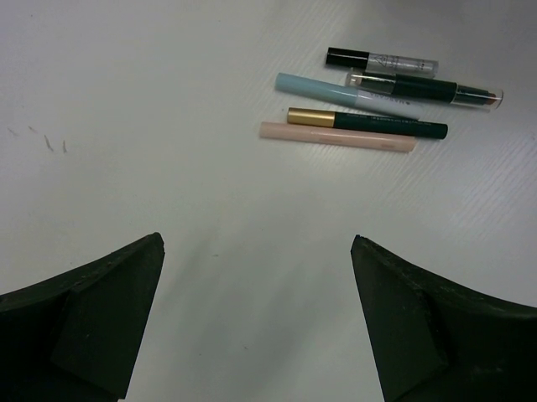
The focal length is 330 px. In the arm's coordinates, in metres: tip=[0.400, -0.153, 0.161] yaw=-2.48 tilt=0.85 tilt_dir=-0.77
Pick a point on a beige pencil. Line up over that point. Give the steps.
Beige pencil: at (336, 136)
Spot straight below the gripper: (289, 217)
Gap right in the image ≈ 0.041 m
Gap up in the image ≈ 0.068 m
Image right, in the arm's axes = (cos(yaw), sin(yaw)) = (cos(-2.48), sin(-2.48)) = (-0.789, -0.614)
Image up, in the arm's axes = (-sin(yaw), cos(yaw)) = (0.614, -0.789)
Move = gap right · image right + gap up · image up = 0.041 · (-0.789, -0.614) + 0.068 · (0.614, -0.789) = (0.009, -0.079) m
New position = tip + move = (0.400, -0.153) + (0.009, -0.079) = (0.409, -0.232) m
Distance to move = √(0.009² + (-0.079)²) = 0.080 m
Lined up already (within 0.02 m)? 0.080 ≥ 0.02, so no
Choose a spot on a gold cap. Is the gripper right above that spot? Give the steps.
Gold cap: at (311, 117)
Spot straight below the gripper: (289, 217)
Gap right in the image ≈ 0.021 m
Gap up in the image ≈ 0.085 m
Image right, in the arm's axes = (cos(yaw), sin(yaw)) = (cos(-2.48), sin(-2.48)) = (-0.789, -0.614)
Image up, in the arm's axes = (-sin(yaw), cos(yaw)) = (0.614, -0.789)
Move = gap right · image right + gap up · image up = 0.021 · (-0.789, -0.614) + 0.085 · (0.614, -0.789) = (0.036, -0.080) m
New position = tip + move = (0.400, -0.153) + (0.036, -0.080) = (0.436, -0.233) m
Distance to move = √(0.036² + (-0.080)²) = 0.088 m
Lined up (within 0.02 m)? 0.088 ≥ 0.02, so no
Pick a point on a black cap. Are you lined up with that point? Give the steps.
Black cap: at (346, 58)
Spot straight below the gripper: (289, 217)
Gap right in the image ≈ 0.050 m
Gap up in the image ≈ 0.132 m
Image right, in the arm's axes = (cos(yaw), sin(yaw)) = (cos(-2.48), sin(-2.48)) = (-0.789, -0.614)
Image up, in the arm's axes = (-sin(yaw), cos(yaw)) = (0.614, -0.789)
Move = gap right · image right + gap up · image up = 0.050 · (-0.789, -0.614) + 0.132 · (0.614, -0.789) = (0.042, -0.135) m
New position = tip + move = (0.400, -0.153) + (0.042, -0.135) = (0.442, -0.288) m
Distance to move = √(0.042² + (-0.135)²) = 0.141 m
Lined up (within 0.02 m)? 0.141 ≥ 0.02, so no
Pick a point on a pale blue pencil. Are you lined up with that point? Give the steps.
Pale blue pencil: at (344, 95)
Spot straight below the gripper: (289, 217)
Gap right in the image ≈ 0.048 m
Gap up in the image ≈ 0.103 m
Image right, in the arm's axes = (cos(yaw), sin(yaw)) = (cos(-2.48), sin(-2.48)) = (-0.789, -0.614)
Image up, in the arm's axes = (-sin(yaw), cos(yaw)) = (0.614, -0.789)
Move = gap right · image right + gap up · image up = 0.048 · (-0.789, -0.614) + 0.103 · (0.614, -0.789) = (0.025, -0.111) m
New position = tip + move = (0.400, -0.153) + (0.025, -0.111) = (0.425, -0.264) m
Distance to move = √(0.025² + (-0.111)²) = 0.114 m
Lined up (within 0.02 m)? 0.114 ≥ 0.02, so no
